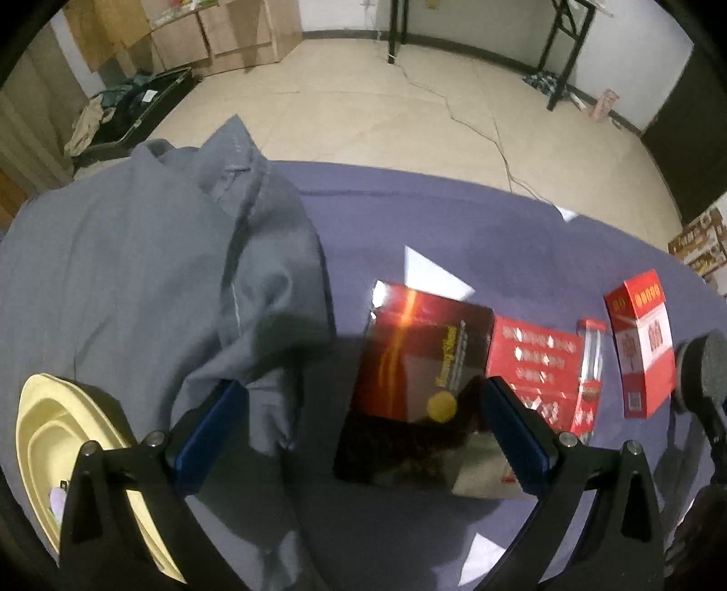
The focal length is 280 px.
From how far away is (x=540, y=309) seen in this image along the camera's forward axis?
4.89 inches

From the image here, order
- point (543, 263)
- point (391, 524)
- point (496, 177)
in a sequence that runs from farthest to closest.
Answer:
point (496, 177) > point (543, 263) > point (391, 524)

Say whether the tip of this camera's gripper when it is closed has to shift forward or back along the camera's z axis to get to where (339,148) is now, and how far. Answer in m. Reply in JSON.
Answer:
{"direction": "forward", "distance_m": 0.621}

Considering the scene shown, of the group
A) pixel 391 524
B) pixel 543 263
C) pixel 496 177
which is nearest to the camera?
pixel 391 524

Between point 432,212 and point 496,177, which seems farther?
point 496,177

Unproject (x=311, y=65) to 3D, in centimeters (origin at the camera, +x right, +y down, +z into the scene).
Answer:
(-22.9, -111.0, 96.8)

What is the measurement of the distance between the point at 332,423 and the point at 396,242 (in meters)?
0.09

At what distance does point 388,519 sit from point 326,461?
0.04 meters

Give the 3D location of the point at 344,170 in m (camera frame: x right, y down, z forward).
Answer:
(-0.009, -0.074, 0.150)

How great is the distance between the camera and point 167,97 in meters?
0.85

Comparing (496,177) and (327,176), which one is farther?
(496,177)

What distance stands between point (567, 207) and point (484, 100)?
58.2 cm

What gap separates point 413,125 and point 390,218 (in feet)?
2.82

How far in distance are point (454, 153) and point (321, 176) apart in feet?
2.55

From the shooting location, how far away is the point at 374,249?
0.436ft

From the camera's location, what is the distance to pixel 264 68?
98.7cm

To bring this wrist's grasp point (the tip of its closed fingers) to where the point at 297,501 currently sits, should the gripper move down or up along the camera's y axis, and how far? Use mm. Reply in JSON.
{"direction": "down", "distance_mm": 63}

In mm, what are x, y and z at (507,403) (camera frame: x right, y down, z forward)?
(52, 37, 83)

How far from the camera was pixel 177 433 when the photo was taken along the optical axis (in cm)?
6.4

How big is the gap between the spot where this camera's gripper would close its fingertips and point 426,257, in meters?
0.06

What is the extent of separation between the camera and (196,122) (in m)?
0.86

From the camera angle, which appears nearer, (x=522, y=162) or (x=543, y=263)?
(x=543, y=263)

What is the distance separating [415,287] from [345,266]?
3.4 cm

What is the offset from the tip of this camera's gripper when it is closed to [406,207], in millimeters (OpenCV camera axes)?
(25, -83, 10)

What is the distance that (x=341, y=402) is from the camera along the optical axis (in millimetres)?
119

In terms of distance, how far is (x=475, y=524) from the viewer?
10.0 cm

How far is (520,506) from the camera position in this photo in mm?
100
